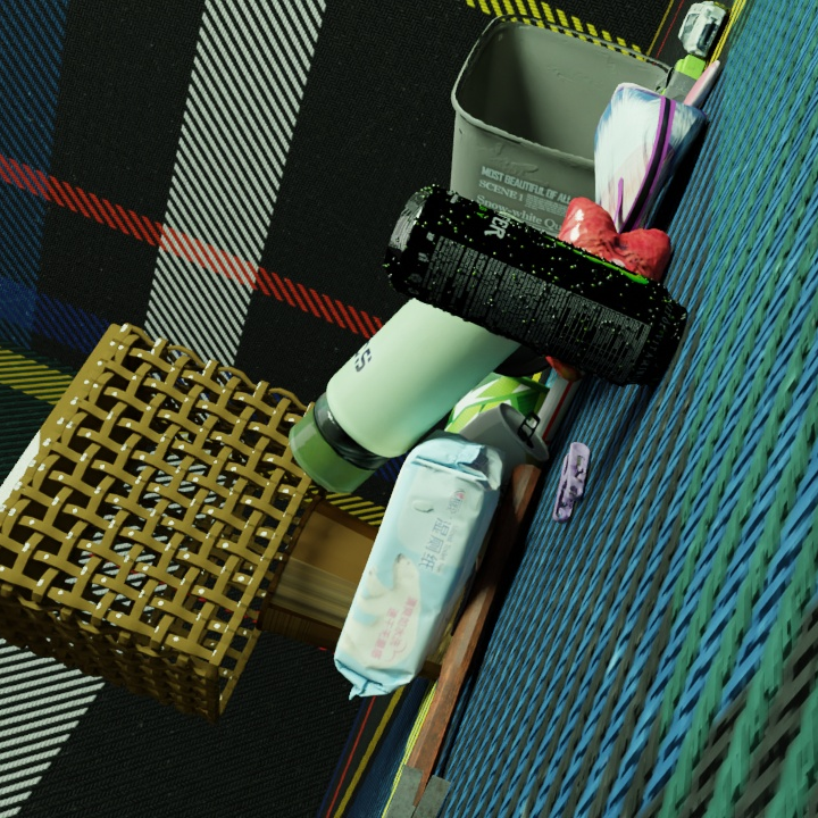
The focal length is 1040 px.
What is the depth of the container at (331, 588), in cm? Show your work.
Edges: (279, 578), (450, 640)
Real span across the view ≈ 16.9 cm
Apparent span = √((450 − 279)² + (640 − 578)²) = 182 px
Depth = focal length × real span ÷ apparent span = 1040 × 16.9 ÷ 182 = 96.6 cm
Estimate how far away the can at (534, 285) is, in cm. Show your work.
Edges: (392, 229), (676, 354)
Real span across the view ≈ 14.5 cm
Apparent span = √((676 − 392)² + (354 − 229)²) = 310 px
Depth = focal length × real span ÷ apparent span = 1040 × 14.5 ÷ 310 = 48.6 cm
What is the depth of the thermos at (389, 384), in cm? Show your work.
Edges: (307, 476), (469, 322)
Real span across the view ≈ 15.7 cm
Apparent span = √((469 − 307)² + (476 − 322)²) = 224 px
Depth = focal length × real span ÷ apparent span = 1040 × 15.7 ÷ 224 = 72.9 cm
